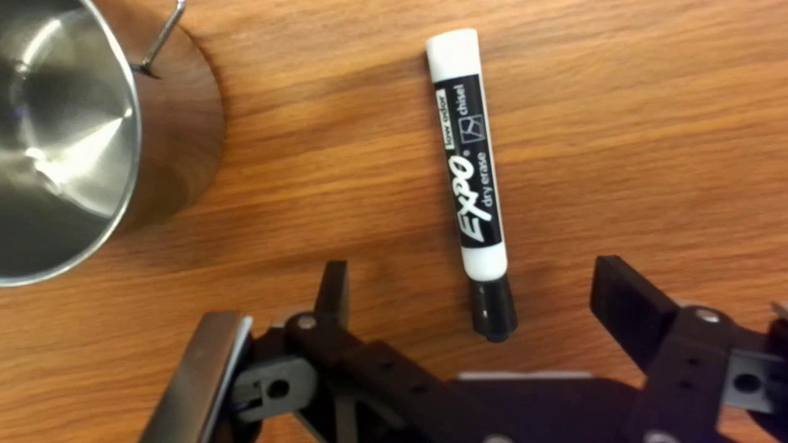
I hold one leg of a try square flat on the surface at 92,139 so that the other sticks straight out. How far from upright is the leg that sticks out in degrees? 2
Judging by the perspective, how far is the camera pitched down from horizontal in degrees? 77
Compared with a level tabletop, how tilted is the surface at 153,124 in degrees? 83
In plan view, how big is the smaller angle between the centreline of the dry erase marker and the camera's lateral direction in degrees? 79
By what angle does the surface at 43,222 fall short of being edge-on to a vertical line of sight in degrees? 0
